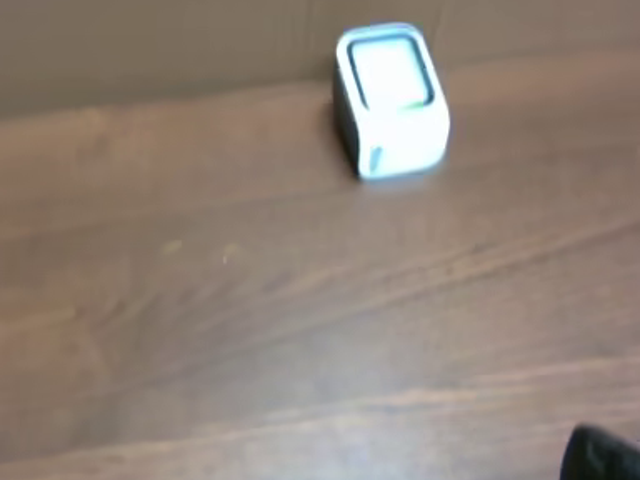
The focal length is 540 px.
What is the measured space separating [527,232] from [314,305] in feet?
0.71

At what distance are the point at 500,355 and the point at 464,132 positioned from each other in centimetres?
25.5

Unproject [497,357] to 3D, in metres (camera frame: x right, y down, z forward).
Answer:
(0.141, 0.095, 0.446)

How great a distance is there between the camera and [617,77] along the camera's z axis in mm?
669

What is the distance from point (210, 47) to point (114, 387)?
37.0 cm

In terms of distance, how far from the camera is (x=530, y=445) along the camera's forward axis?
0.41m

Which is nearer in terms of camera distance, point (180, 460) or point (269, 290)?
point (180, 460)

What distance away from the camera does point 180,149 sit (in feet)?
1.81

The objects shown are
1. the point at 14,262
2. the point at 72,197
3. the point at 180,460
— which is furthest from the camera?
the point at 72,197

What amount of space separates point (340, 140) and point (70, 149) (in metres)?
0.28

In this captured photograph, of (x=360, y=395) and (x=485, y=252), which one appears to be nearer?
(x=360, y=395)

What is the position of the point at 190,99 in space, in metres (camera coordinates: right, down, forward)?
(-0.144, -0.156, 0.596)

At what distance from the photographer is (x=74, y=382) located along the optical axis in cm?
39.9

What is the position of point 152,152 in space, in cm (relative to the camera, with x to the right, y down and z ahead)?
(-17.2, -9.0, 54.5)

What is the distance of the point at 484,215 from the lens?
0.53 m

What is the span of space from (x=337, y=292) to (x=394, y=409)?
108mm

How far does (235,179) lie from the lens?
533mm

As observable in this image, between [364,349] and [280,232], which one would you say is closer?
[364,349]

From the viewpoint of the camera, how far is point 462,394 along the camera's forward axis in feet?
1.40

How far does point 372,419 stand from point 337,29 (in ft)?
1.34

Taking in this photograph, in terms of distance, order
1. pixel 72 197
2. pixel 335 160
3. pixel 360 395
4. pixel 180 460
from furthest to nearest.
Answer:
pixel 335 160
pixel 72 197
pixel 360 395
pixel 180 460

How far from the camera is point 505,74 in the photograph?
658 mm

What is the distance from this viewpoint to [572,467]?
0.291ft
